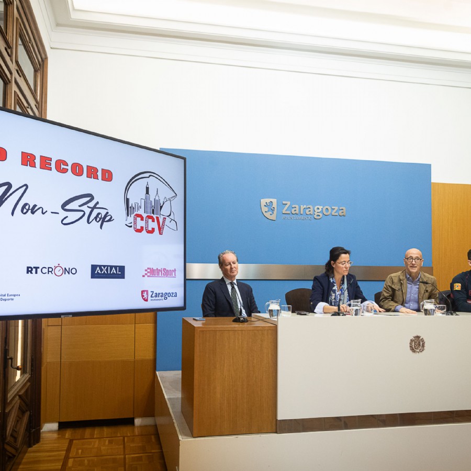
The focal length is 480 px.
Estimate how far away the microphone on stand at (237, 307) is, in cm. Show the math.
Endpoints: (234, 287), (238, 322)
Physical size ≈ 20.8 cm
Apparent size = √((238 − 234)² + (322 − 287)²) = 35 px
Depth = focal length × physical size / apparent size = 480 × 20.8 / 35 = 285.3 cm
